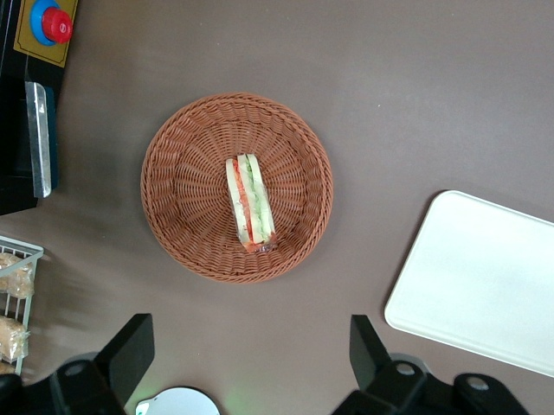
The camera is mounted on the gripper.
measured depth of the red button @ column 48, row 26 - 17.5 inches
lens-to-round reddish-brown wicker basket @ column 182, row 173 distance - 21.6 inches
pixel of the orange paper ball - no orange paper ball in view
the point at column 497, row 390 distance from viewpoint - 3.6 inches
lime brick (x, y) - not in this picture
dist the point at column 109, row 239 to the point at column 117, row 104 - 9.1 inches
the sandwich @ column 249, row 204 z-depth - 18.6 inches
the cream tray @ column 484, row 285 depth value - 23.2 inches
